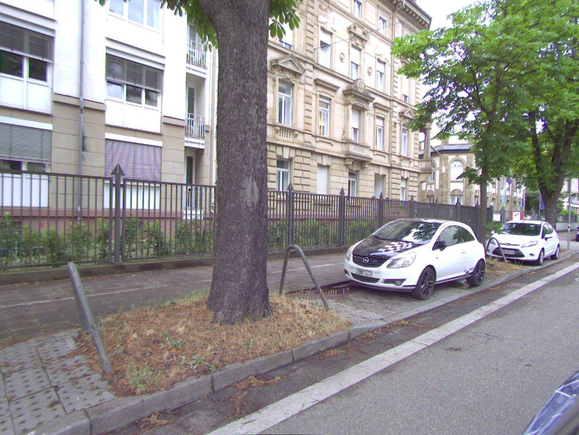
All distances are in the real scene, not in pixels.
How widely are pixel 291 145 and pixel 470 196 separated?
25711 millimetres

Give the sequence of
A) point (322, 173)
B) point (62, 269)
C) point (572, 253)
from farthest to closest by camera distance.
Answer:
point (322, 173) → point (572, 253) → point (62, 269)

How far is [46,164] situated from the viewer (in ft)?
37.7

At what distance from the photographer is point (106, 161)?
41.7 ft

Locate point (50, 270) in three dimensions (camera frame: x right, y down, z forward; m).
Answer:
(-4.44, 0.94, 6.54)

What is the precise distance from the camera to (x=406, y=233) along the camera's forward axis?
898cm

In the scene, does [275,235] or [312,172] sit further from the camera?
[312,172]

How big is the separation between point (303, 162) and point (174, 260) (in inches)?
490

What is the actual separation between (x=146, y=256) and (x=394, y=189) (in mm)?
20139

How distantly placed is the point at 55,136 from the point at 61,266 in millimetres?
5976

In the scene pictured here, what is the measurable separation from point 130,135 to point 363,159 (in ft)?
48.5

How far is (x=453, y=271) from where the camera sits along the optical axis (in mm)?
7478

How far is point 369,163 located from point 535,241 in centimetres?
1276

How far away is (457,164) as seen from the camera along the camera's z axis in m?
37.4

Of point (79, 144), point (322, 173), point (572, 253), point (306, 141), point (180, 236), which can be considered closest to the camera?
point (180, 236)

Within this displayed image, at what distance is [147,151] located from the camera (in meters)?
13.8

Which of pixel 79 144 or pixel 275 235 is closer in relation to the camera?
pixel 275 235

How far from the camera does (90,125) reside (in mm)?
12253

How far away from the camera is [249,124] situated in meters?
4.17

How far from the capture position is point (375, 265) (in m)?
6.70

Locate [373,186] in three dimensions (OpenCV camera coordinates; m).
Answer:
(5.73, -2.05, 24.58)

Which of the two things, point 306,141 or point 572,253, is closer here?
point 572,253

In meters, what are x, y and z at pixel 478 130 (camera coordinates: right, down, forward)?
(5.55, -2.46, 10.72)
